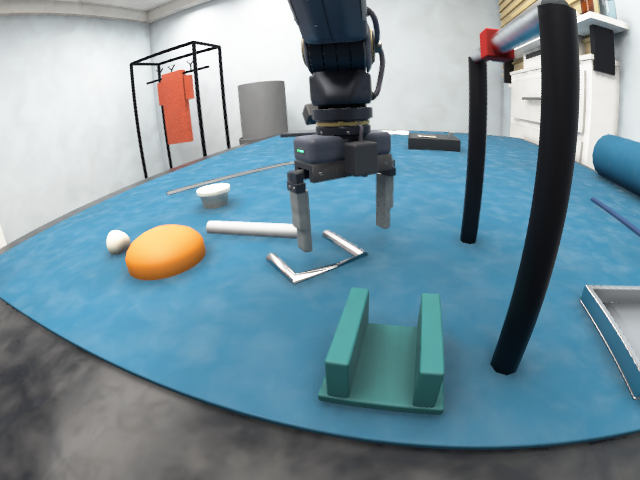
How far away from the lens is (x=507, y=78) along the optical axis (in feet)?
7.25

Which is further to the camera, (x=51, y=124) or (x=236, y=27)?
(x=236, y=27)

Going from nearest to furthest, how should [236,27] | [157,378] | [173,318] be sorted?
[157,378] → [173,318] → [236,27]

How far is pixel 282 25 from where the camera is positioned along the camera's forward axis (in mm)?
3041

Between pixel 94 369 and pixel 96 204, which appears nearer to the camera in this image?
pixel 94 369

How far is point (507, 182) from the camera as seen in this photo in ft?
2.43

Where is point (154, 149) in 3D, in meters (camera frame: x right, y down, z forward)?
(-2.350, -1.285, 4.006)

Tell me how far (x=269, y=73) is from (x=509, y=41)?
366.9cm

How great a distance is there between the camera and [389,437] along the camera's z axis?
0.18 metres

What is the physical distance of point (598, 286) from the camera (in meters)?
0.26

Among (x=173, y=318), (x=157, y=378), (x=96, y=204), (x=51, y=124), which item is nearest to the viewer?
(x=157, y=378)

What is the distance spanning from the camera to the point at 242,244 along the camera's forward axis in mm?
474

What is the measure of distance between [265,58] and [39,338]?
373.2 centimetres

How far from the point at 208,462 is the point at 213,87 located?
4.17m

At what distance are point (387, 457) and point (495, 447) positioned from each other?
0.239ft

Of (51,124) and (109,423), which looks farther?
(51,124)

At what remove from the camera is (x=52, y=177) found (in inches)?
98.12

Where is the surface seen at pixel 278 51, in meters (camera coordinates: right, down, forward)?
(-0.472, -2.144, 3.187)

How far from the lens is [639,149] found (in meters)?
0.58

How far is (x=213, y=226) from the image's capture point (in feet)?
1.69

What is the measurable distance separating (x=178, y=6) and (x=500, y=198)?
440.8 centimetres

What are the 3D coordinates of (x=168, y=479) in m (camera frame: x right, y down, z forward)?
(-0.099, 0.157, 0.152)

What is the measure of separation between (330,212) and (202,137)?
8.817 ft
